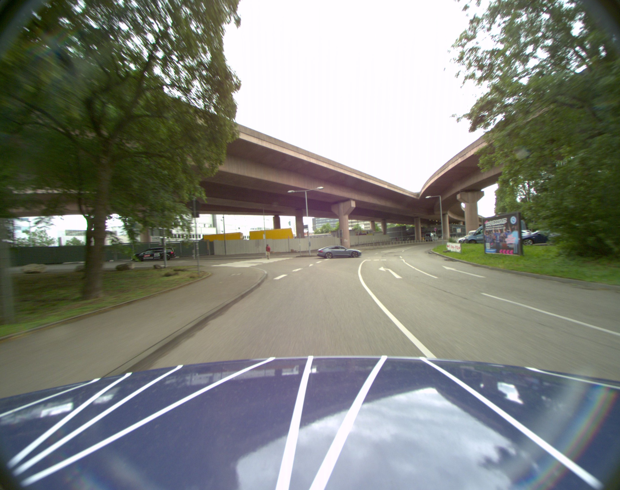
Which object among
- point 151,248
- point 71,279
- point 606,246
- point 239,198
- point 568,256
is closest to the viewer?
point 606,246

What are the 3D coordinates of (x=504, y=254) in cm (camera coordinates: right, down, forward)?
(1272, 48, 1436)

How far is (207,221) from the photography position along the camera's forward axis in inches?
3027

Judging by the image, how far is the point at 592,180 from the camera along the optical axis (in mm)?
8764

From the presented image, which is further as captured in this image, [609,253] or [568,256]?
[568,256]

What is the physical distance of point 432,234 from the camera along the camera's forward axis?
6418 cm

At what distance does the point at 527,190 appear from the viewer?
1037cm

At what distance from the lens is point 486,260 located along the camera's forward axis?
1354 cm

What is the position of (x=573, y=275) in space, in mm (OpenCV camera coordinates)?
(9450, 995, 7854)

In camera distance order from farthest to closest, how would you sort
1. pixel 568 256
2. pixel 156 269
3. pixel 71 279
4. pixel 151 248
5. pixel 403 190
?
pixel 403 190 > pixel 151 248 > pixel 156 269 > pixel 71 279 > pixel 568 256

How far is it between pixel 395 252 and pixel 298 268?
17833 millimetres

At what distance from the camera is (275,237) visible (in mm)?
42127

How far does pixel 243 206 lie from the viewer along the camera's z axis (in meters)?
47.1

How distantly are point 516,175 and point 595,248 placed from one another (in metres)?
4.65

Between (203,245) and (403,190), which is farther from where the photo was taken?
(403,190)

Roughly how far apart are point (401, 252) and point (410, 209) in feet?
149

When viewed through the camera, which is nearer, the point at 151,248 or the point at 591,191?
the point at 591,191

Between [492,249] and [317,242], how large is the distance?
32669 mm

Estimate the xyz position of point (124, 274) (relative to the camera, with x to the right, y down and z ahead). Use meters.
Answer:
(-12.53, 1.82, 14.64)

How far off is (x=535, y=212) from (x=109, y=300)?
1862cm

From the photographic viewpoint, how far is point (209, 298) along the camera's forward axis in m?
6.72

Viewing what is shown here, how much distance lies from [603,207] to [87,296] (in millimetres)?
18851

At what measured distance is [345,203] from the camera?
4511 centimetres
